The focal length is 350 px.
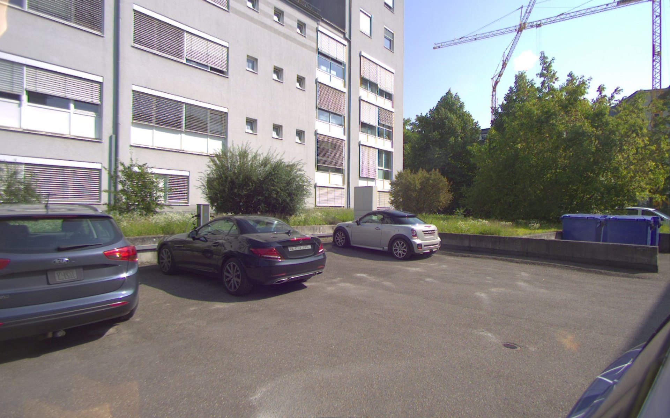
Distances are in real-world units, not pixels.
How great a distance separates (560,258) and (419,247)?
11.9 feet

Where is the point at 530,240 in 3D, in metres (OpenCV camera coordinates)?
(5.64, 0.96, 9.79)

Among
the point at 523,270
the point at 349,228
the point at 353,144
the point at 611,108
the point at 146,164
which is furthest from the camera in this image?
the point at 353,144

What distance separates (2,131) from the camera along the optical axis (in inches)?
423

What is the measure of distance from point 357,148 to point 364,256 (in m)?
14.9

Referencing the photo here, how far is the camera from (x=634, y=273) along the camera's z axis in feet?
25.0

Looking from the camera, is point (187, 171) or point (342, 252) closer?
point (342, 252)

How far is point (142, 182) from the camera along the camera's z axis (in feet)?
38.7

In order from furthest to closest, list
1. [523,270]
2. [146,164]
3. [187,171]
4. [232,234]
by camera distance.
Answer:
[187,171], [146,164], [523,270], [232,234]

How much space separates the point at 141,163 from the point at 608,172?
22.8 meters

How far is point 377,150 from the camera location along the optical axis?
25.7 meters

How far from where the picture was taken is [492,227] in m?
11.1

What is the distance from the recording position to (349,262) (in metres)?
9.14

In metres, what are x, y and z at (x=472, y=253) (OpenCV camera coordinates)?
(4.29, 1.40, 10.46)

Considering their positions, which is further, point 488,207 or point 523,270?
point 488,207

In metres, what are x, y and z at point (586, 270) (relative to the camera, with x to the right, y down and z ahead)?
(6.07, 1.48, 8.21)

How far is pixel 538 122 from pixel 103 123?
18.9 meters

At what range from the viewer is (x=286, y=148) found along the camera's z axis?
19.2 m

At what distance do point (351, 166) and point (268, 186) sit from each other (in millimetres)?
11984

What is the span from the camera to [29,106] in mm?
11315

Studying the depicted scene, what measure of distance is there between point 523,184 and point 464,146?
18915mm

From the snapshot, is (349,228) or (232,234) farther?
(349,228)

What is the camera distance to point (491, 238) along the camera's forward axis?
34.8ft
